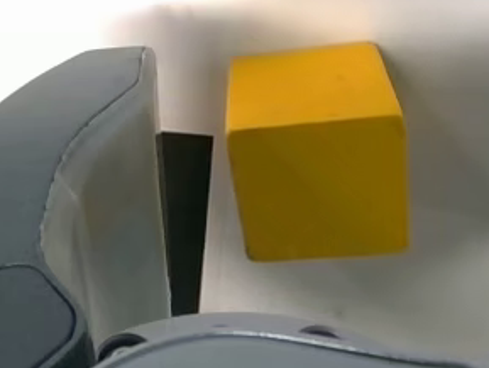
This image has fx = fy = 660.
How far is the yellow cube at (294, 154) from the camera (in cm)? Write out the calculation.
Real size ≈ 3.8 cm
Edge pixels: (230, 160), (405, 145)
Size in pixels = √((405 - 230)² + (160 - 145)²) = 176 px
Distance = focal length × real size / size in pixels = 660 × 3.8 / 176 = 14.2 cm
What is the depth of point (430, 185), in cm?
19.8
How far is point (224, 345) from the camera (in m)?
0.06
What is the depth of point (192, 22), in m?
0.18
